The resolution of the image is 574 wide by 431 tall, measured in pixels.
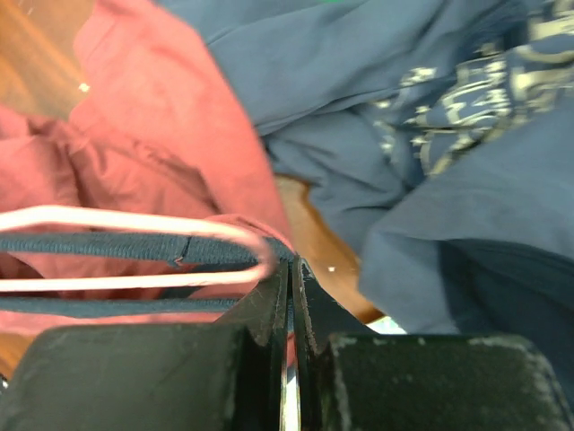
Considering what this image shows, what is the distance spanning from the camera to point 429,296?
212 mm

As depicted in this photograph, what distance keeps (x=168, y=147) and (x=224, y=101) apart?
56 mm

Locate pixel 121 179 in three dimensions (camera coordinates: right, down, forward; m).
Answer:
(-0.131, -0.032, 0.266)

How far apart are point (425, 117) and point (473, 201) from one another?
9.0cm

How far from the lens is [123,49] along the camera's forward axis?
0.856 feet

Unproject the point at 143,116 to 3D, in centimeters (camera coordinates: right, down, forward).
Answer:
(-11.4, -7.9, 26.4)

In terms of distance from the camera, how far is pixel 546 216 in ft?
0.464

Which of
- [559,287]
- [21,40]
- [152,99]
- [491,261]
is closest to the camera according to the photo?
[559,287]

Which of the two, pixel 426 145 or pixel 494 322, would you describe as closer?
pixel 494 322

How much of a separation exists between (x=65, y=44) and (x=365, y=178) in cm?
28.0

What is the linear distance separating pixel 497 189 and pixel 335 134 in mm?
123

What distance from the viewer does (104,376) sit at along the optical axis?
0.102 ft

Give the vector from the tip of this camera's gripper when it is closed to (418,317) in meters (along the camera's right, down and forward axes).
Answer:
(0.076, 0.040, 0.063)

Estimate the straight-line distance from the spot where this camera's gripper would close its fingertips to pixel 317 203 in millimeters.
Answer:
157

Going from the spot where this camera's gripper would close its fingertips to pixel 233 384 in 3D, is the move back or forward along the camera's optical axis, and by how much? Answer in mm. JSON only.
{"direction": "back", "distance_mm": 116}

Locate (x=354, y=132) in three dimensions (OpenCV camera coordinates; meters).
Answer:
(0.044, -0.065, 0.259)

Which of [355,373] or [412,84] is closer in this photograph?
[355,373]

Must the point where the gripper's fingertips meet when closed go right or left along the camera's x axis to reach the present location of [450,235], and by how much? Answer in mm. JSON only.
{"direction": "right", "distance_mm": 80}

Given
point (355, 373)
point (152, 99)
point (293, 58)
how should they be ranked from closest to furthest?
point (355, 373) < point (293, 58) < point (152, 99)

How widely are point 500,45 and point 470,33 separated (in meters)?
0.020

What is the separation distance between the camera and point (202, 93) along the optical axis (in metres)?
0.247

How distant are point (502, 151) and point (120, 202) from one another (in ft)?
0.842

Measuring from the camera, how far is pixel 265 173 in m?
0.275

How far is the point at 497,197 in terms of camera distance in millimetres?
161

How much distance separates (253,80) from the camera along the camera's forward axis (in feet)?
0.802

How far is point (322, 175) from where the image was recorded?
0.924 ft

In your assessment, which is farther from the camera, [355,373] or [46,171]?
[46,171]
